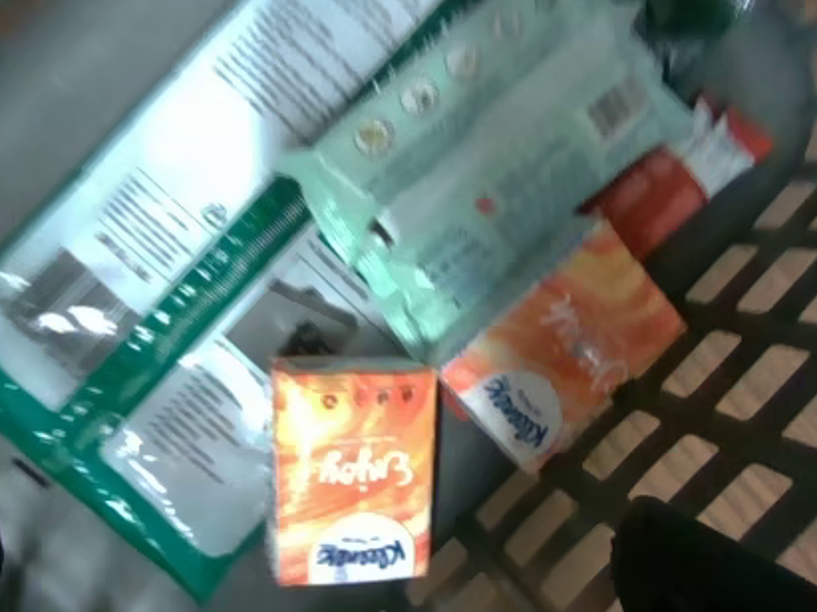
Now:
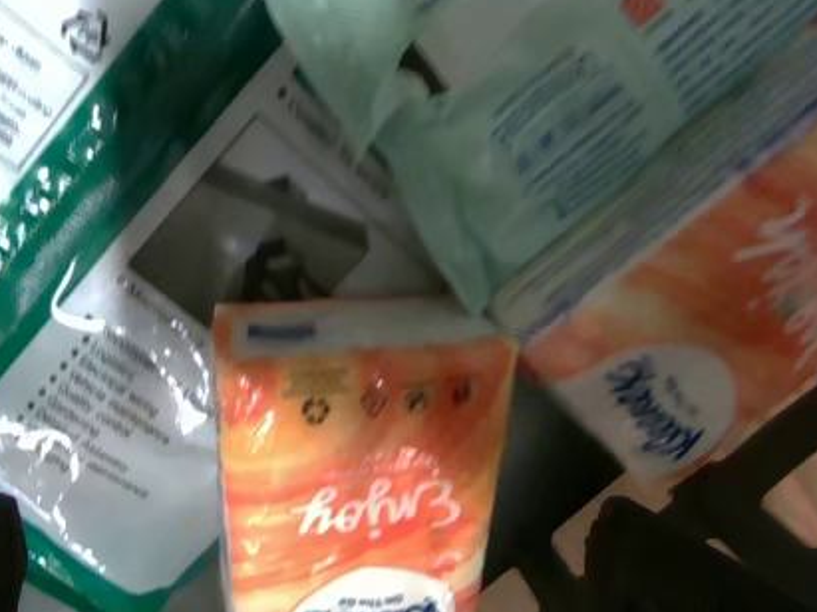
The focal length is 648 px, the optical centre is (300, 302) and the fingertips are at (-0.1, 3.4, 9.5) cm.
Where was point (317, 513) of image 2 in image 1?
[329, 469]
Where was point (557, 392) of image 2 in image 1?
[460, 399]
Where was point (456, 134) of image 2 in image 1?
[400, 263]
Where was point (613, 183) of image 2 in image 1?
[482, 291]
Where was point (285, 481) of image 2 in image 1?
[311, 445]
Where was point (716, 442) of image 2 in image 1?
[556, 436]
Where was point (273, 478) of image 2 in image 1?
[304, 443]
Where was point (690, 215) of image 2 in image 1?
[517, 301]
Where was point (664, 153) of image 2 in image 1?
[507, 275]
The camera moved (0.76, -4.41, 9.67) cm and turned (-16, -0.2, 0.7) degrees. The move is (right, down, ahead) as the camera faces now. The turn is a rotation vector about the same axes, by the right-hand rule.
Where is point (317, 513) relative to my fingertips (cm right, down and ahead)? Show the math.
Same point in image 1: (329, 469)
Lens distortion: small
Corrected for the turn = (329, 469) rotated by (16, 0.2, -0.7) degrees = (331, 284)
Shift in y = 284 - 513 = -229 px
Pixels from centre = 284 - 302 = -18 px
Depth = (focal length * move down - pixels from centre * move ahead) / shift = (648 * (-4.41) - (-18) * 9.67) / (-229) = (-2857.68 - (-174.06)) / (-229) = -2683.62 / (-229) = 11.7 cm
Right of the camera = (x - centre x) * depth / focal length = (317 - 300) * 11.7 / 648 = 0.3 cm
Down from the camera = (y - centre y) * depth / focal length = (513 - 302) * 11.7 / 648 = 3.8 cm
From the fingertips = (right, down, depth) - fingertips = (0.3, 3.8, 11.7) - (-0.1, 3.4, 9.5) = (0.4, 0.4, 2.2) cm
Is that point where the fingertips would close? no
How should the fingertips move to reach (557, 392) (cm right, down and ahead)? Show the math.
Same point in image 1: (460, 399)
Lens distortion: small
Corrected for the turn = (460, 399) rotated by (16, 0.2, -0.7) degrees = (462, 215)
Shift in y = 215 - 392 = -177 px
Pixels from centre = 215 - 302 = -87 px
Depth = (focal length * move down - pixels from centre * move ahead) / shift = (648 * (-4.41) - (-87) * 9.67) / (-177) = (-2857.68 - (-841.29)) / (-177) = -2016.39 / (-177) = 11.4 cm
Right of the camera = (x - centre x) * depth / focal length = (557 - 300) * 11.4 / 648 = 4.5 cm
Down from the camera = (y - centre y) * depth / focal length = (392 - 302) * 11.4 / 648 = 1.6 cm
From the fingertips = (right, down, depth) - fingertips = (4.5, 1.6, 11.4) - (-0.1, 3.4, 9.5) = (4.6, -1.8, 1.9) cm
Is that point where the fingertips would close? no
